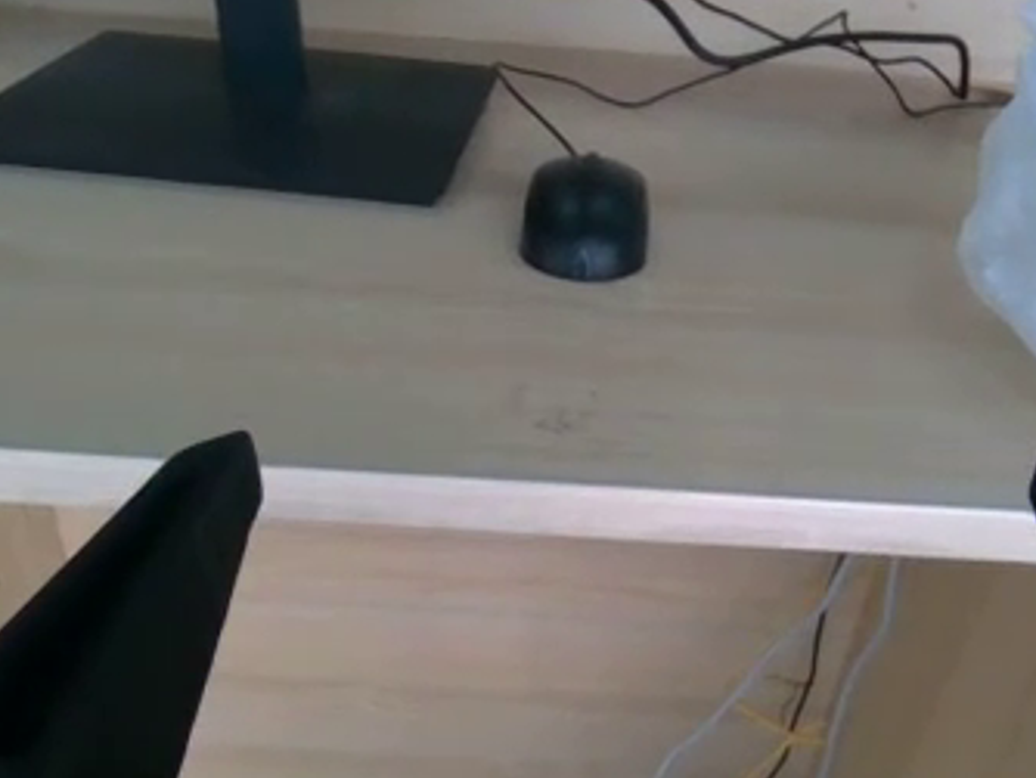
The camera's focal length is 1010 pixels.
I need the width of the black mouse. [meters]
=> 0.047
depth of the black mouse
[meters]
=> 0.382
